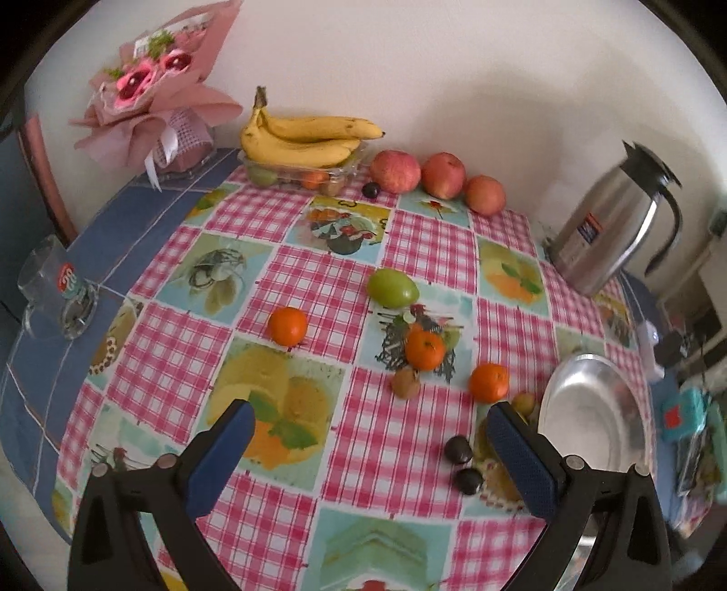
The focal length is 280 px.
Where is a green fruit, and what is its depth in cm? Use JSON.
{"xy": [390, 288], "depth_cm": 26.9}
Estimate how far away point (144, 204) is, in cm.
33.6
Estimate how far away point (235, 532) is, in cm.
15.5
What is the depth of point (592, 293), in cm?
36.1
